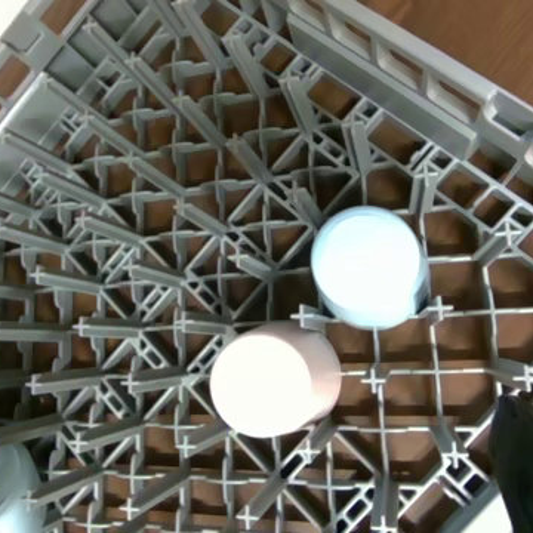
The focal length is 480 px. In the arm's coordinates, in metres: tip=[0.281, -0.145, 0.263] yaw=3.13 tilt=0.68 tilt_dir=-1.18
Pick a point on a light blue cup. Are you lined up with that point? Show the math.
Light blue cup: pixel (370, 264)
Going straight down, the gripper lands at: (359, 381)
Error right in the image ≈ 0.016 m
Error up in the image ≈ 0.064 m
Image right, in the arm's axes = (cos(yaw), sin(yaw)) = (cos(3.13), sin(3.13)) = (-1.000, 0.012)
Image up, in the arm's axes = (-sin(yaw), cos(yaw)) = (-0.012, -1.000)
Move = error right × image right + error up × image up = 0.016 × (-1.000, 0.012) + 0.064 × (-0.012, -1.000) = (-0.017, -0.064) m
Target = tip + move = (0.281, -0.145) + (-0.017, -0.064) = (0.264, -0.209) m
Distance to move = √((-0.017)² + (-0.064)²) = 0.066 m
Lined up (within 0.02 m)? 0.066 ≥ 0.02, so no
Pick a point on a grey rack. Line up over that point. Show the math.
Grey rack: pixel (179, 154)
Going straight down, the gripper lands at: (359, 381)
Error right in the image ≈ -0.141 m
Error up in the image ≈ 0.183 m
Image right, in the arm's axes = (cos(yaw), sin(yaw)) = (cos(3.13), sin(3.13)) = (-1.000, 0.012)
Image up, in the arm's axes = (-sin(yaw), cos(yaw)) = (-0.012, -1.000)
Move = error right × image right + error up × image up = -0.141 × (-1.000, 0.012) + 0.183 × (-0.012, -1.000) = (0.139, -0.185) m
Target = tip + move = (0.281, -0.145) + (0.139, -0.185) = (0.420, -0.330) m
Distance to move = √(0.139² + (-0.185)²) = 0.231 m
Lined up already (within 0.02 m)? 0.231 ≥ 0.02, so no
